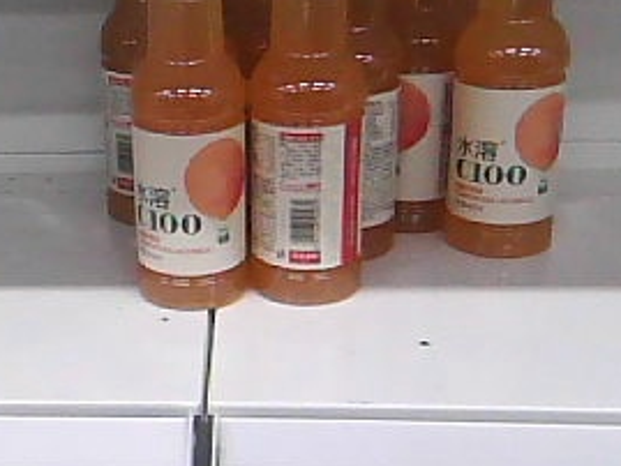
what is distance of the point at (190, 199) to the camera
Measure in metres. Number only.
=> 0.612
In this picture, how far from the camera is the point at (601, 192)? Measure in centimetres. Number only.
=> 81.3
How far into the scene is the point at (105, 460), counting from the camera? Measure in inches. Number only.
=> 21.4
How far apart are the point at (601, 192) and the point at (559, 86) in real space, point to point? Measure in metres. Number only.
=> 0.155
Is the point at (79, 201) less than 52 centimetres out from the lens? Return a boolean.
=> False
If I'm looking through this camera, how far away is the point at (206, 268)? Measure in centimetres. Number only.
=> 63.0
